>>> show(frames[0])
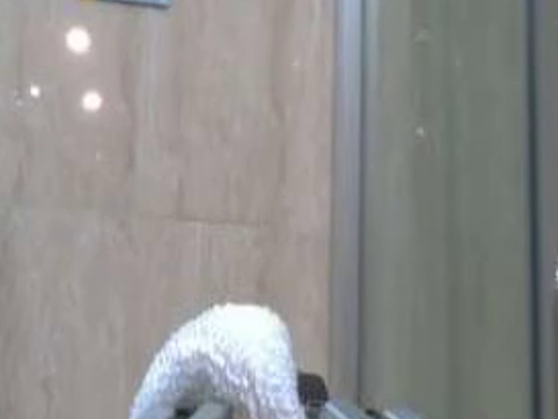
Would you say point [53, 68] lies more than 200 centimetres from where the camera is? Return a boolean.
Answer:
False
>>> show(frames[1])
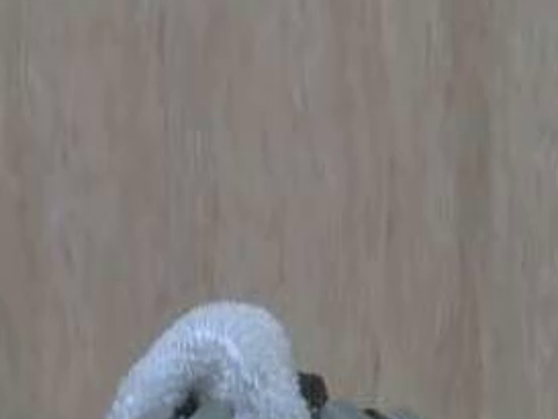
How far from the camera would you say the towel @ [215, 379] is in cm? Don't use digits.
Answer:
Seventeen centimetres.
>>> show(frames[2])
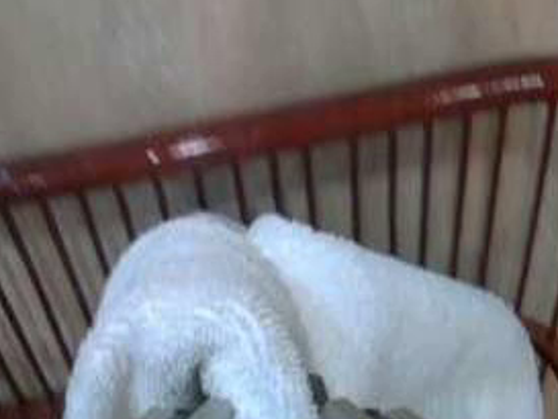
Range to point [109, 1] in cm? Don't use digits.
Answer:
Twenty-six centimetres.
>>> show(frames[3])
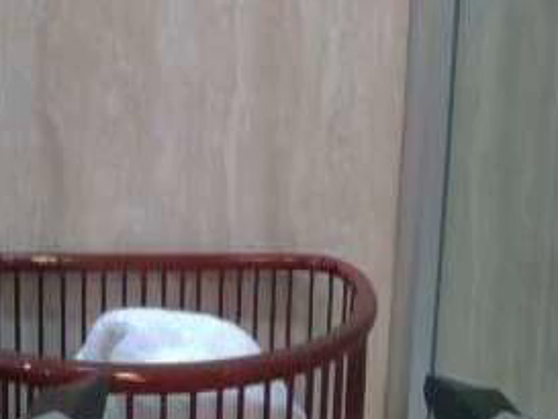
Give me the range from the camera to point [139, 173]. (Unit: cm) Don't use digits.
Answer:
Fifty-nine centimetres.
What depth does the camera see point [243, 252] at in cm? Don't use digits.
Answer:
Sixty-three centimetres.
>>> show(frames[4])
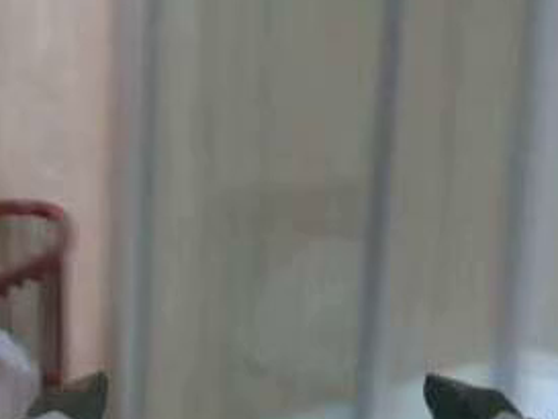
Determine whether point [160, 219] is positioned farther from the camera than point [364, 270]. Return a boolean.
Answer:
False
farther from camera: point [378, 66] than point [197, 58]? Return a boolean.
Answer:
True
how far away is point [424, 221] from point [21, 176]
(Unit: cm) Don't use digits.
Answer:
Fifty-nine centimetres.
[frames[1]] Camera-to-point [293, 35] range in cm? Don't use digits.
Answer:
Thirty-five centimetres.
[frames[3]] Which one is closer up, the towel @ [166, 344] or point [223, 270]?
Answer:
The towel @ [166, 344].
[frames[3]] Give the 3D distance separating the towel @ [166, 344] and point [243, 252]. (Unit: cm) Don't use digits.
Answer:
Nineteen centimetres.
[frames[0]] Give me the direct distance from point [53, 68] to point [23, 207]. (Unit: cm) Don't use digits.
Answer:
Fourteen centimetres.
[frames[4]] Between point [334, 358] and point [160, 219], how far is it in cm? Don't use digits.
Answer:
Thirty-three centimetres.
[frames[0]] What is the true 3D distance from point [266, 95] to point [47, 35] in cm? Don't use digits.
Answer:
Twenty-eight centimetres.
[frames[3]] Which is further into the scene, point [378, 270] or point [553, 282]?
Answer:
Point [378, 270].
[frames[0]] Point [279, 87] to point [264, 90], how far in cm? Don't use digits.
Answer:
Two centimetres.
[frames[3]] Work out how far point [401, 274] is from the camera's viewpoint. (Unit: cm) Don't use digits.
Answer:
Sixty-five centimetres.
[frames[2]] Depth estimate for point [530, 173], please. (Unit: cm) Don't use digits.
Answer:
Thirty-one centimetres.
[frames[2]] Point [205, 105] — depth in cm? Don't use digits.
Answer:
Twenty-nine centimetres.
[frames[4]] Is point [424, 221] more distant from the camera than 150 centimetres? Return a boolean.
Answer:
False
